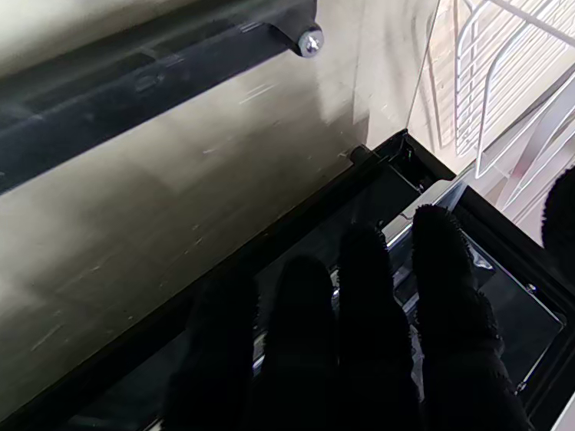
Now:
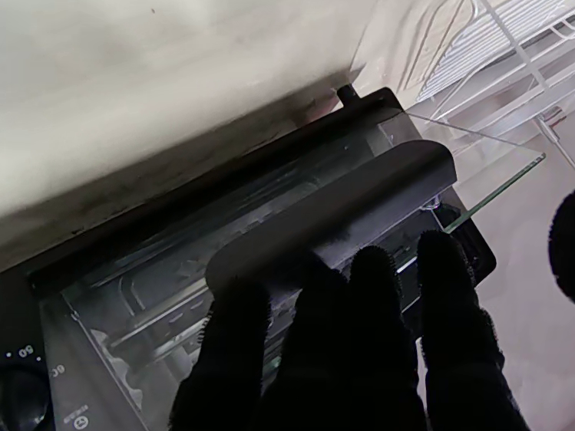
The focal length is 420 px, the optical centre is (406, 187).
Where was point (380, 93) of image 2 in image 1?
[396, 140]
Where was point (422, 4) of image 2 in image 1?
[404, 12]
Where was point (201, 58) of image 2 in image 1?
hidden
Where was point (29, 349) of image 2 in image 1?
out of view
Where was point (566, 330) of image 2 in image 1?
out of view
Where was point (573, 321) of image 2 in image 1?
out of view
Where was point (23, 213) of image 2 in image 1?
out of view
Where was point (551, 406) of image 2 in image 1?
out of view
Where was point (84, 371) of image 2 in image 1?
out of view
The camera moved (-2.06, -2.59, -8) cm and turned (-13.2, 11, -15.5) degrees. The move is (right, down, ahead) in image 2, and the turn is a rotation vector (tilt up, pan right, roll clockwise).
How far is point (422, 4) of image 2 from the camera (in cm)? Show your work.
Same point in image 1: (404, 12)
Lens distortion: small
Corrected for the turn = (404, 12) rotated by (13.2, -11, 15.5) degrees = (386, -122)
Disparity in y = -122 - 4 = -126 px
Pixels from centre = -122 - 187 = -309 px
Depth = (focal length × move down - pixels from centre × move ahead) / disparity = (420 × (-2.59) - (-309) × (-8)) / (-126) = (-1087.8 - 2472) / (-126) = -3559.8 / (-126) = 28.3 cm
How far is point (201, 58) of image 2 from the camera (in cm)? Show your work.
Same point in image 1: hidden, so can't triangulate
Depth by eye ≈ 17.9 cm
